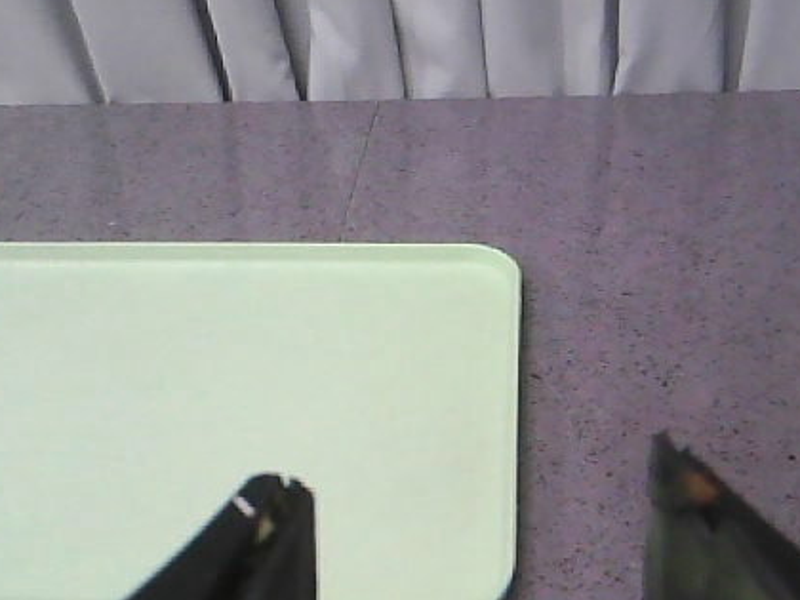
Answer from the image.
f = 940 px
fingers to the tray seen at (65, 402) how far

403 mm

